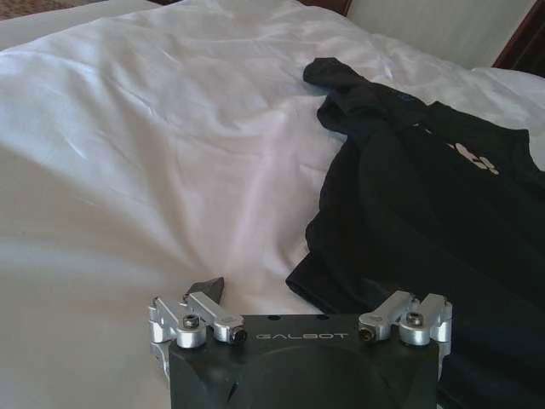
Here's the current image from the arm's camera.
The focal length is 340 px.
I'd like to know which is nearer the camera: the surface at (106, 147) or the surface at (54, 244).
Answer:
The surface at (54, 244), I think.
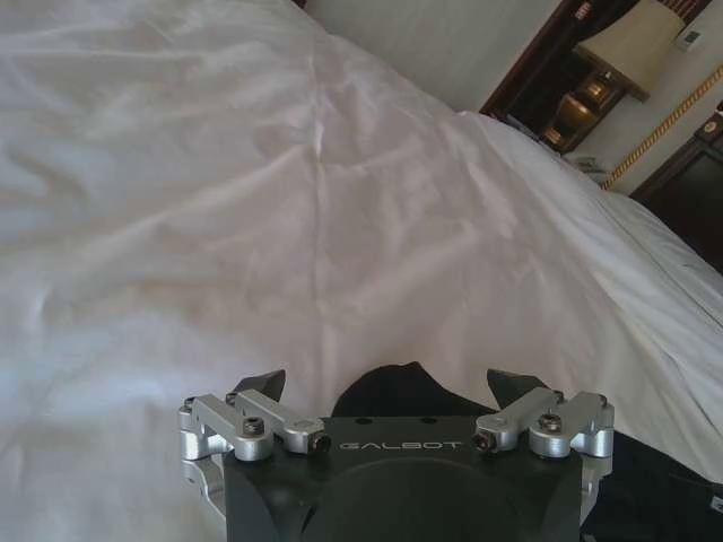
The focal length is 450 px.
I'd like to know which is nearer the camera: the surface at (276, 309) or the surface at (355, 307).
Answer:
The surface at (276, 309), I think.
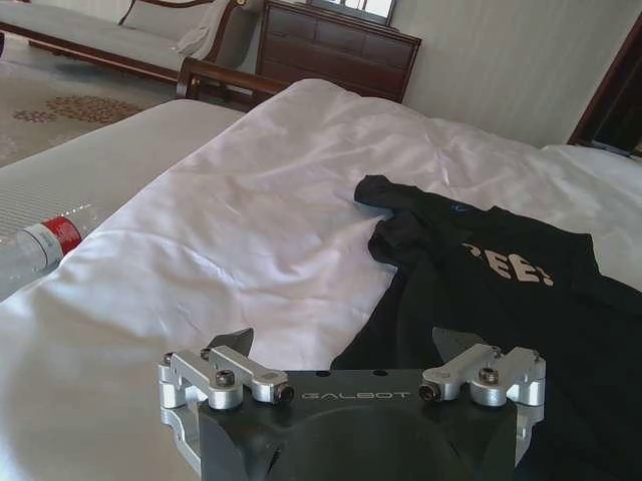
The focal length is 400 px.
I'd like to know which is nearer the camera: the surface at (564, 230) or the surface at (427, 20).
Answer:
The surface at (564, 230), I think.
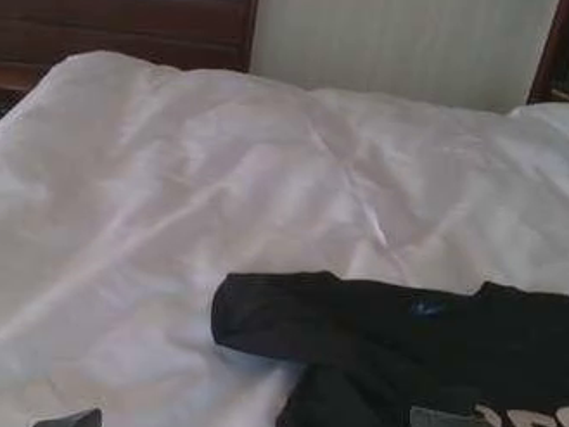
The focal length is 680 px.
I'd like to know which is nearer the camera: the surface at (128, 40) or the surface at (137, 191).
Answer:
The surface at (137, 191), I think.
